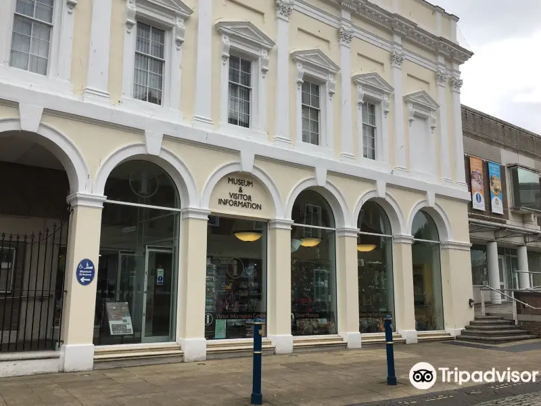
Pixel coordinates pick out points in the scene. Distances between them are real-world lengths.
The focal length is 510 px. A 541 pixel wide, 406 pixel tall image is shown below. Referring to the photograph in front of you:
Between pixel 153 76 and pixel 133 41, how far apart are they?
86cm

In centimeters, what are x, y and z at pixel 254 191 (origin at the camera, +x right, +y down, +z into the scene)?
(-40, -30, 1271)

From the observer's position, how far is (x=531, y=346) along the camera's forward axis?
14.7 metres

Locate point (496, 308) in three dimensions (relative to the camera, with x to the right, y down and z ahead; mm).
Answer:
(8488, 3986, 19452)

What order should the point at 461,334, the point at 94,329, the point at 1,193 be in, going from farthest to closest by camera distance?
the point at 461,334
the point at 1,193
the point at 94,329

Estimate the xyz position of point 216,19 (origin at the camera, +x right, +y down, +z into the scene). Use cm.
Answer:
(-133, -447, 1245)

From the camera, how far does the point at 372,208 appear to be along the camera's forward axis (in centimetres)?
1554

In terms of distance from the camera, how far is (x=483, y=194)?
21747 millimetres

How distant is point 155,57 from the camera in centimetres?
1161

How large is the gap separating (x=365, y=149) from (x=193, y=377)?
9.22 m

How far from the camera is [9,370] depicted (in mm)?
8626

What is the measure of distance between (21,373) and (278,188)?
6.98 meters

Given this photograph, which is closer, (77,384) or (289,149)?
(77,384)

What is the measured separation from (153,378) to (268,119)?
7.09 m

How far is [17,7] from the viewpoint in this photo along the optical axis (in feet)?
32.3

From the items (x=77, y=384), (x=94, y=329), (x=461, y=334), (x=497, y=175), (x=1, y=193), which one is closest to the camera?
(x=77, y=384)

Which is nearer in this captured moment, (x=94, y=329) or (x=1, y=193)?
(x=94, y=329)

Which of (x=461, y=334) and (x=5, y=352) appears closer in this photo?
(x=5, y=352)

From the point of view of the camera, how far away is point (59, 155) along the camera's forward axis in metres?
9.93

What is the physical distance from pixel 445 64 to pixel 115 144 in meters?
13.0

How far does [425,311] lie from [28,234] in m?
11.9

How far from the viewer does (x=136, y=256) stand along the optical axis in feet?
36.0

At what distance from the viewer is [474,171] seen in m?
21.5
